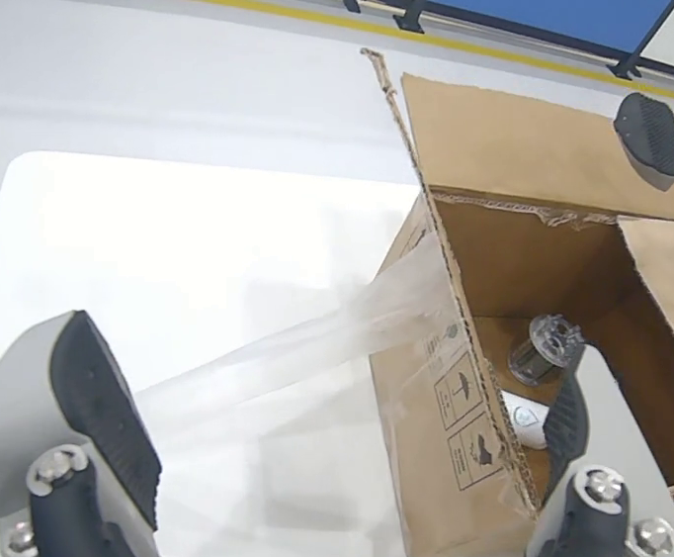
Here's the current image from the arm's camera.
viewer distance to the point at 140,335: 0.397 m.
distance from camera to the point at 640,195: 0.424 m.
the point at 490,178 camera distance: 0.373 m.
